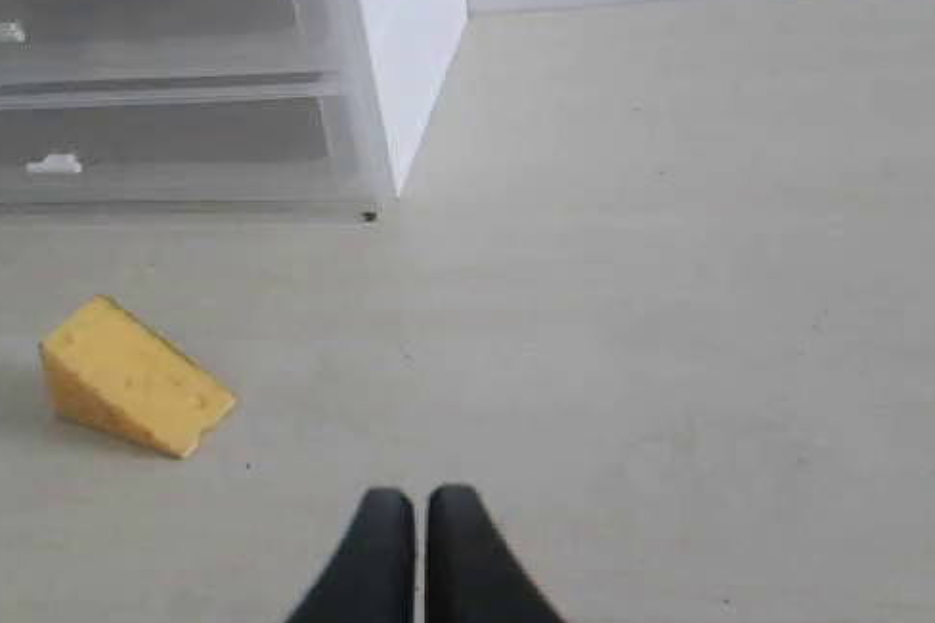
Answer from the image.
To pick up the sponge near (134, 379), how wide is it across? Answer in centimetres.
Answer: 4.6 centimetres
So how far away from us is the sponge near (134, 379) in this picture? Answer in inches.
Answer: 14.3 inches
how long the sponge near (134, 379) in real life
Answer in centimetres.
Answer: 6.9 centimetres
